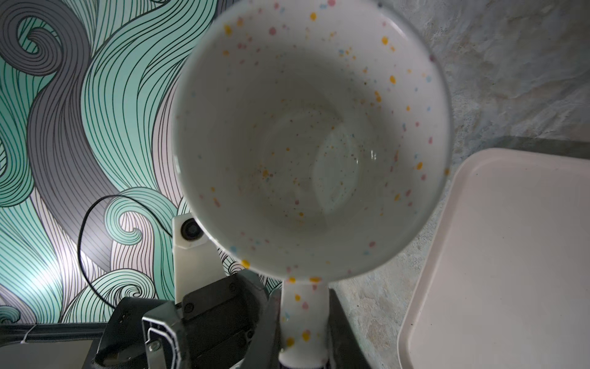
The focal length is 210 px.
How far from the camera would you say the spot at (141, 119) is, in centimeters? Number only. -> 51.6
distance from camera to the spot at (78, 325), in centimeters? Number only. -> 61.8
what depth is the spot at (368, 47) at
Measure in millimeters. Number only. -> 72
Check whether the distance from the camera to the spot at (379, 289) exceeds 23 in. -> nope
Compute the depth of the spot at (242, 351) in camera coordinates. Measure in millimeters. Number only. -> 187
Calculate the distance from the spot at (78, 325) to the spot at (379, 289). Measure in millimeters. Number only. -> 874
